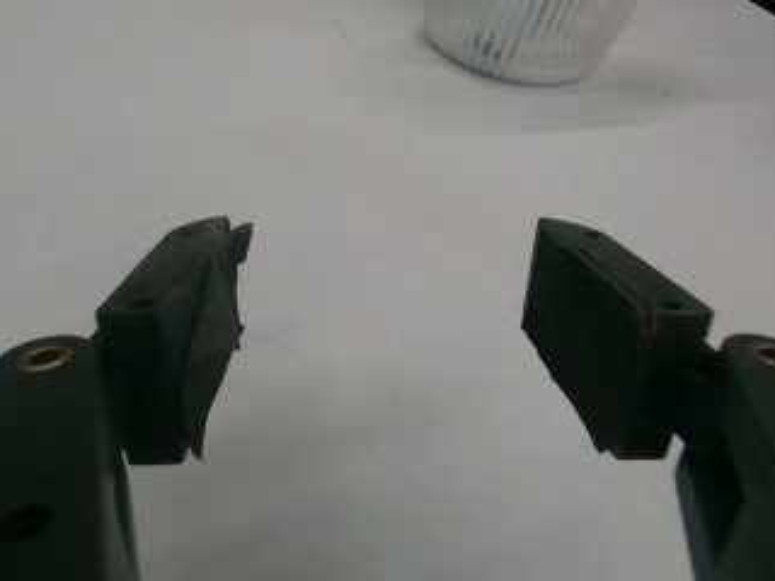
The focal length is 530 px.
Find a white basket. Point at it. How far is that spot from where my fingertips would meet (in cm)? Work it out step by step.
Where the fingertips would meet: pixel (379, 268), depth: about 10.8 cm
White basket: pixel (529, 42), depth: about 30.1 cm
Forward = object depth - fingertip depth = 30.1 - 10.8 = 19.3 cm
Right of the fingertips: about 9.5 cm
Down from the fingertips: about -13.9 cm
Total distance = sqrt(forward^2 + right^2 + down^2) = sqrt(19.3^2 + 9.5^2 + (-13.9)^2) = 25.6 cm
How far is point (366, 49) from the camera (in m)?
0.319
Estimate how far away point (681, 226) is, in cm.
25.7
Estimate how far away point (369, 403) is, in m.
0.158
